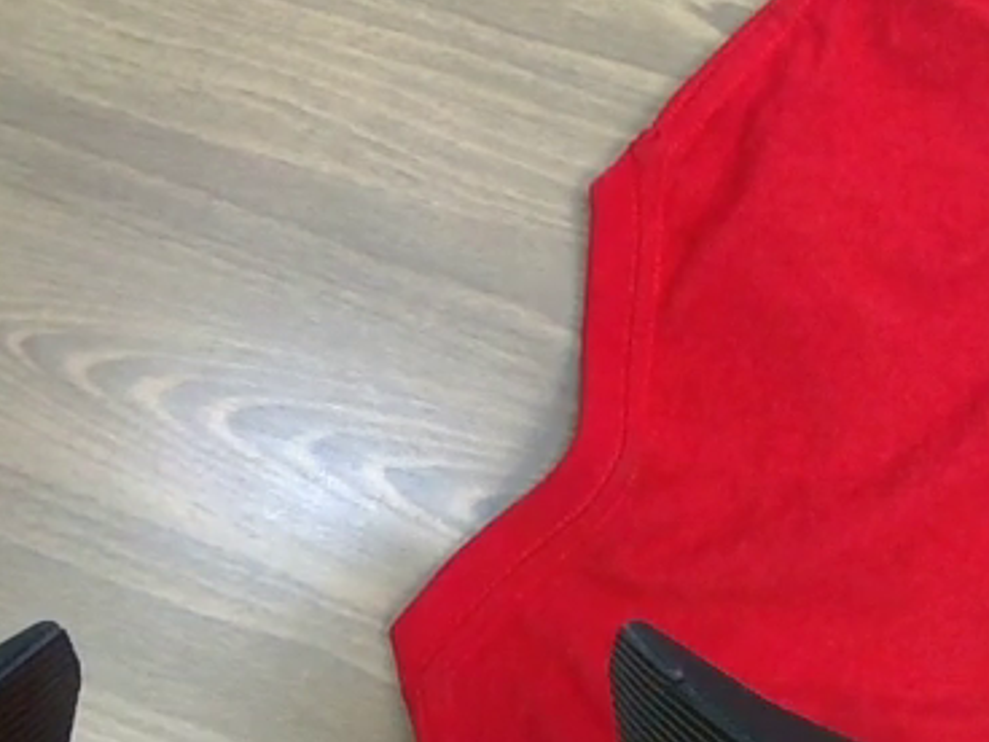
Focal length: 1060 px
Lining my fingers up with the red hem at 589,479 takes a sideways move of 2.7 inches to the right.
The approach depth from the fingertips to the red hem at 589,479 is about 4.9 inches.
